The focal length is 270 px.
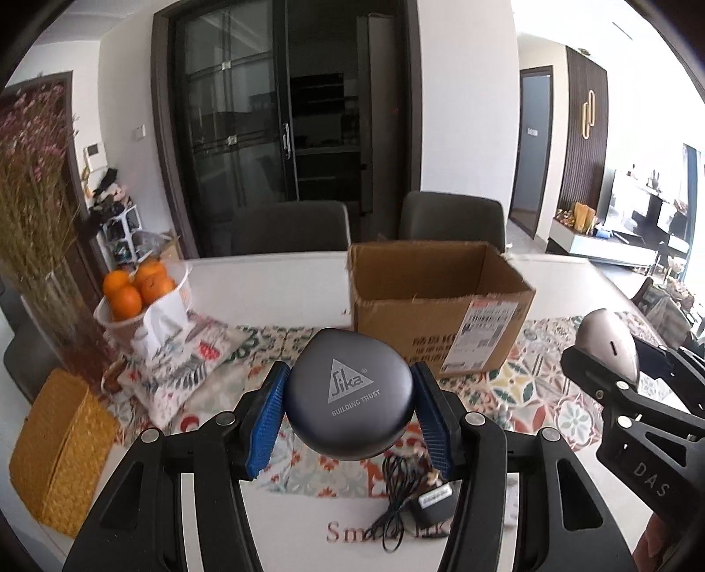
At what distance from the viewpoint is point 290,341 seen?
458 mm

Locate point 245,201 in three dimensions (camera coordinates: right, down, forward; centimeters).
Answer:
(-66.4, -62.6, 156.0)

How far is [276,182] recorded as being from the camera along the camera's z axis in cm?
148.8

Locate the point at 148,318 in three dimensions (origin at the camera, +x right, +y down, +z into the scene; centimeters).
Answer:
(-28.7, 2.8, 30.9)

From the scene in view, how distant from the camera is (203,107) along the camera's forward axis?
3.789 feet

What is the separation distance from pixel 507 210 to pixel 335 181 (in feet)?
3.918

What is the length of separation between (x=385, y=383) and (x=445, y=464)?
0.133ft

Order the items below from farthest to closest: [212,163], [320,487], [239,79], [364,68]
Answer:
1. [212,163]
2. [364,68]
3. [239,79]
4. [320,487]

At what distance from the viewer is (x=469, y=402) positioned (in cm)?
33.9

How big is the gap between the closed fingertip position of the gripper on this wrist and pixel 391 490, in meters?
0.200

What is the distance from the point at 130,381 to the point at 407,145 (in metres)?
1.546

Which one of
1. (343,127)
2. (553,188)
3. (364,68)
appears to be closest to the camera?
(364,68)

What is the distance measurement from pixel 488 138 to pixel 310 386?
5.375 ft

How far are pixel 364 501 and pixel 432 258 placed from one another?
1.173 ft

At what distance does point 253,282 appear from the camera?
62.0 cm

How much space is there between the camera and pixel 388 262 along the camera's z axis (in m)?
0.414

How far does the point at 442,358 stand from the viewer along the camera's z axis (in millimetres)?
341

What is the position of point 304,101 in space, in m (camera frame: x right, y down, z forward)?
(-0.300, -1.316, 1.437)

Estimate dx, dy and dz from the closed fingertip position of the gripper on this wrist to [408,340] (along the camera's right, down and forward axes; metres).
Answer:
(0.070, 0.014, 0.183)

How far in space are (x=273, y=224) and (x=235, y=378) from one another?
19.95 inches

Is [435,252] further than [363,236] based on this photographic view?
No

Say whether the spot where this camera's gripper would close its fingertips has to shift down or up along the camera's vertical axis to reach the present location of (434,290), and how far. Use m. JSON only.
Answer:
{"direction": "up", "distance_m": 0.050}

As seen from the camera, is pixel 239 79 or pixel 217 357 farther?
pixel 239 79

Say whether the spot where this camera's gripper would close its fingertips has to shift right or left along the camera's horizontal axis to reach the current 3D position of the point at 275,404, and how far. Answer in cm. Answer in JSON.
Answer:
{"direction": "left", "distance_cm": 2.7}

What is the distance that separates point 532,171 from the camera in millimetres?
2871

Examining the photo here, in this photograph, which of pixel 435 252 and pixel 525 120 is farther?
pixel 525 120

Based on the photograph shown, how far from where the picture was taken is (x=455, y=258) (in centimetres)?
41.3
